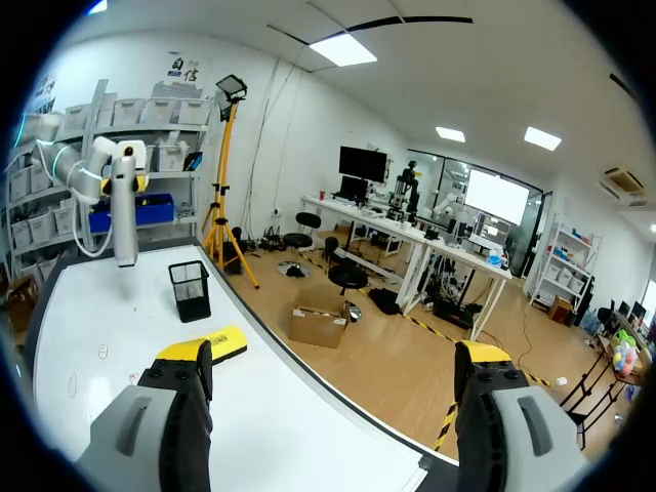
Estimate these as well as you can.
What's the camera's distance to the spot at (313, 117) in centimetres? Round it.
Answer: approximately 286 cm
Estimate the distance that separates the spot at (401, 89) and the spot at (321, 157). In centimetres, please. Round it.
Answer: approximately 174 cm
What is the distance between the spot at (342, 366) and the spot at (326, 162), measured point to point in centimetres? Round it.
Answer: approximately 310 cm
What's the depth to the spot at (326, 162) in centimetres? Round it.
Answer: approximately 340 cm
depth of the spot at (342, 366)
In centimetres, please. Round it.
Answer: approximately 123 cm
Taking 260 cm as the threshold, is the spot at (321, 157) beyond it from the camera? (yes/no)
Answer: yes
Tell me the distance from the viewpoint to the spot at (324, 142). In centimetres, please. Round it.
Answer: approximately 322 cm
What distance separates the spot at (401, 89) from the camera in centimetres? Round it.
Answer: approximately 253 cm
